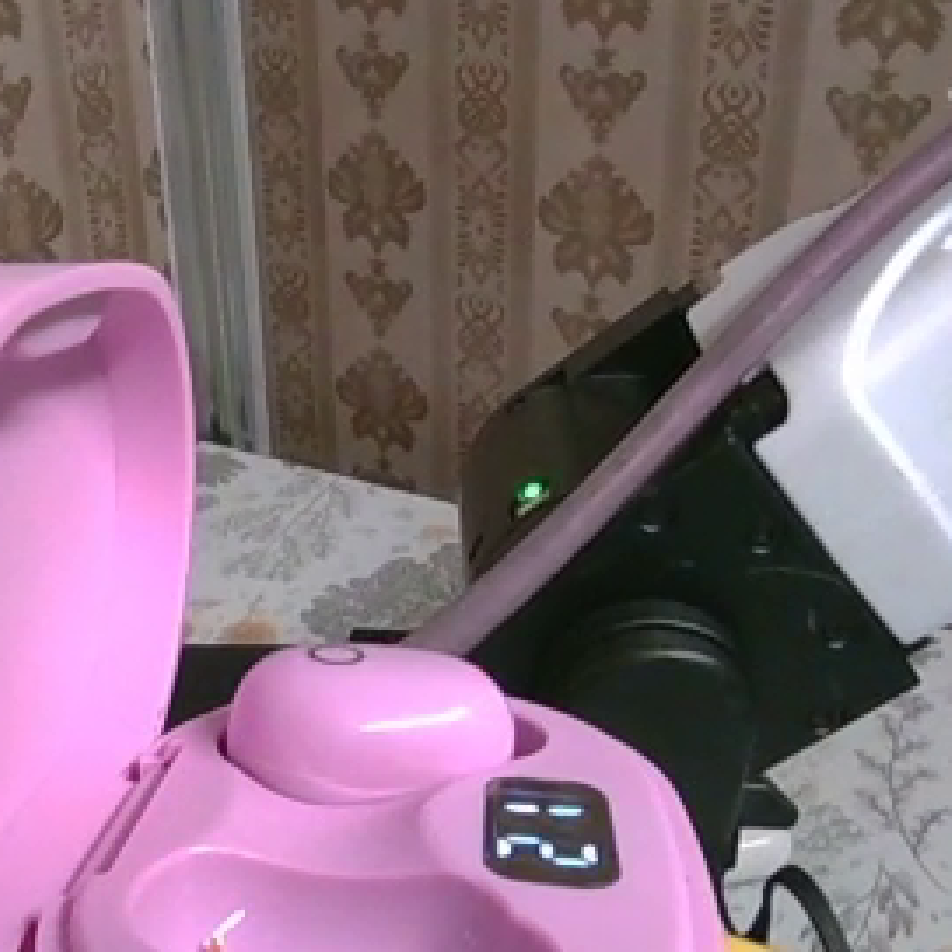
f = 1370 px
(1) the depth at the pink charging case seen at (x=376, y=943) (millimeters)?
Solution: 81
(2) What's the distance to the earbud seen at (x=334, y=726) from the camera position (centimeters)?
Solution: 9.3
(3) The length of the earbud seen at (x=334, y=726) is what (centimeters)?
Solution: 2.0
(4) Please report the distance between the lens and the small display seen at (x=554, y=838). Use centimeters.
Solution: 8.6
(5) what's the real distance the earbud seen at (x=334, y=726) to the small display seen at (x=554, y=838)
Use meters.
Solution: 0.017
